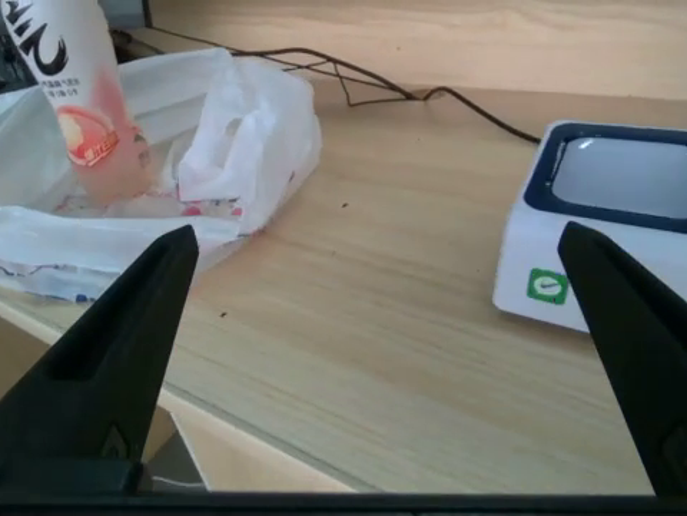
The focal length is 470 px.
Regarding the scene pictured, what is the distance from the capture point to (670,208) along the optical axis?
0.210 meters

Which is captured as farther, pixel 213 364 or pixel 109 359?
pixel 213 364

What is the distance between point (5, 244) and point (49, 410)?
0.275 m

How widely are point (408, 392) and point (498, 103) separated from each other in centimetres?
38.8

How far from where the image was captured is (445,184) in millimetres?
372

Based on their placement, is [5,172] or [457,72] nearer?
[5,172]

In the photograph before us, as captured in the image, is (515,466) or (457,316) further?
(457,316)

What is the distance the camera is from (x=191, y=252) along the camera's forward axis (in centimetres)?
11.5

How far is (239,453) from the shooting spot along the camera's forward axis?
22.2 cm

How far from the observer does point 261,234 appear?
1.127 ft

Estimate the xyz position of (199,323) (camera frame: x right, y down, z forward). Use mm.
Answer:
(-87, 39, 281)

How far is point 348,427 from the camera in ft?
0.700

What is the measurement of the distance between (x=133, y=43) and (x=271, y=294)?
0.606 metres

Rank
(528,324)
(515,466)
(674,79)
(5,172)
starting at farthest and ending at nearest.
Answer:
(674,79) → (5,172) → (528,324) → (515,466)

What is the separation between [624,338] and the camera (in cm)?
9.3

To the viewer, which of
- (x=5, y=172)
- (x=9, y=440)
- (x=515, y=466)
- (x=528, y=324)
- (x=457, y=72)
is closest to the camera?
(x=9, y=440)

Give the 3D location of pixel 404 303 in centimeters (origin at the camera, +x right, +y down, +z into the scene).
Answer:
(3.5, 2.6, 27.0)

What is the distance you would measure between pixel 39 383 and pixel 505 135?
0.433 meters

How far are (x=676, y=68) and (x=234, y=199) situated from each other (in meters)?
0.446

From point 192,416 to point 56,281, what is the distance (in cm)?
14.4

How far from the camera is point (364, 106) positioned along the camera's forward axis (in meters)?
0.534

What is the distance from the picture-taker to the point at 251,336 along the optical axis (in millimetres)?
267

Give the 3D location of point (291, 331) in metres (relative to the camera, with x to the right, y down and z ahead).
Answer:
(-0.030, 0.042, 0.265)
